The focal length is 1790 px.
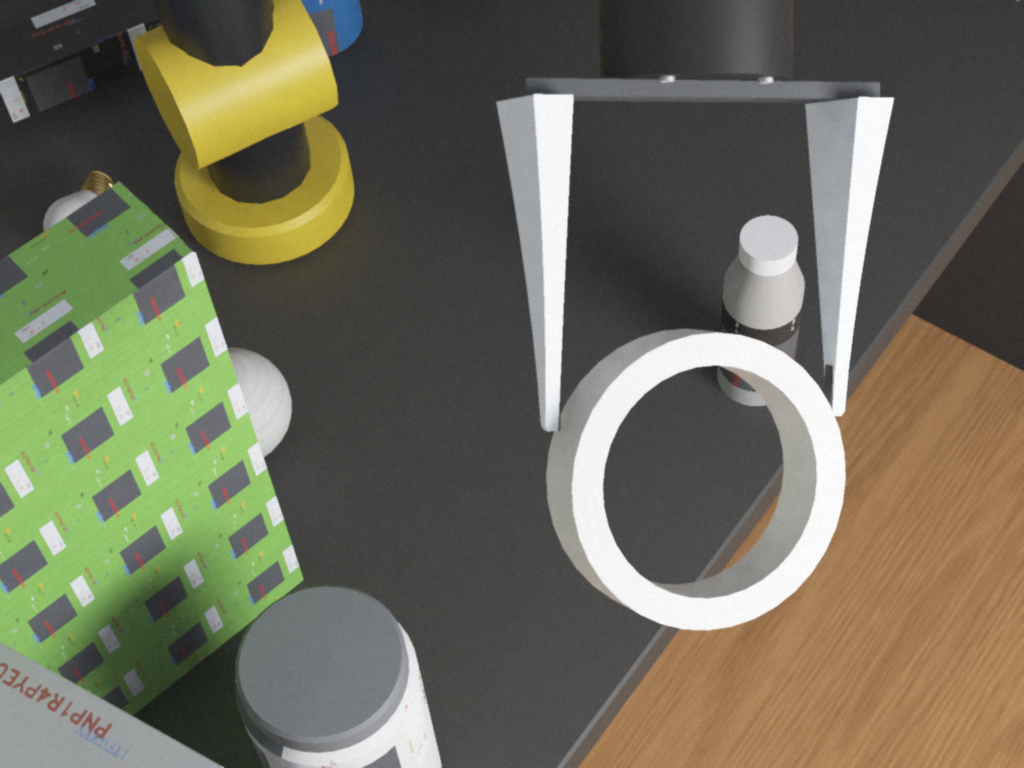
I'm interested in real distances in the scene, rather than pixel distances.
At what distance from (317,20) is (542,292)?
65.4cm

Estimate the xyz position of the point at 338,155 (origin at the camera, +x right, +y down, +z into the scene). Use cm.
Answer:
(-10.7, -14.1, 110.5)

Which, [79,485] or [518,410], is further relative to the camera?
[518,410]

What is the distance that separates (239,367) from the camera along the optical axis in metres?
0.985

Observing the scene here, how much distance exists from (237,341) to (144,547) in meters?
0.247

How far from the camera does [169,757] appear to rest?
0.702 metres

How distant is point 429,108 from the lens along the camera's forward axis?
1.169m

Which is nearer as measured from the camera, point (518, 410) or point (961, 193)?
point (518, 410)

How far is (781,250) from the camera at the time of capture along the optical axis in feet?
3.048

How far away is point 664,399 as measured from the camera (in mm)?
1035

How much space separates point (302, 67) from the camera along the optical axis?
3.313ft

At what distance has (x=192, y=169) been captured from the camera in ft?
3.627

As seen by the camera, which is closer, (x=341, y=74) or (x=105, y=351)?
(x=105, y=351)

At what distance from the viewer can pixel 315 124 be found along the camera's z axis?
1.120m

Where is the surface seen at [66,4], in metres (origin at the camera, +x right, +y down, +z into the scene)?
(-0.295, -0.252, 1.187)

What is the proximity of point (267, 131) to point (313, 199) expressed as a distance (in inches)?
2.73

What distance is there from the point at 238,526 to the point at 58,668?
11.0 cm
